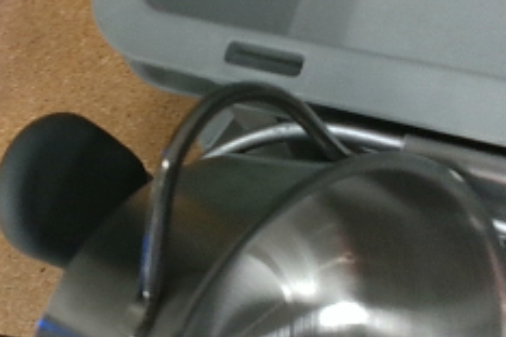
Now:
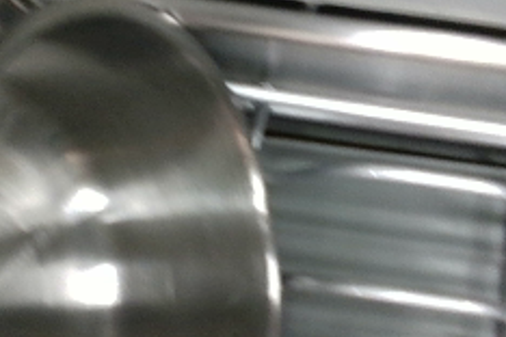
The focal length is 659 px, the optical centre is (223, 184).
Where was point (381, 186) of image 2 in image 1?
out of view
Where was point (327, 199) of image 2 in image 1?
out of view
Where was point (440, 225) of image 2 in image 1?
out of view
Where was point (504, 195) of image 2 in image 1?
out of view
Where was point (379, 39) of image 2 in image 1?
out of view
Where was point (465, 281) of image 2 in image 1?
out of view
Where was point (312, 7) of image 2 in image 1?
out of view
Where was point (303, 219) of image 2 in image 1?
out of view
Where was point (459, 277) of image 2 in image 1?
out of view
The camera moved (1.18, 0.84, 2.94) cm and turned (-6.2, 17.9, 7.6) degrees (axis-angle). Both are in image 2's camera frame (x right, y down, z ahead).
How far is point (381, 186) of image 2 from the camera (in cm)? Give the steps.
In image 1: out of view, so can't triangulate
Depth by eye ≈ 21.8 cm
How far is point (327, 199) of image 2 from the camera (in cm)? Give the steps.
In image 1: out of view, so can't triangulate
Depth by eye ≈ 21.7 cm
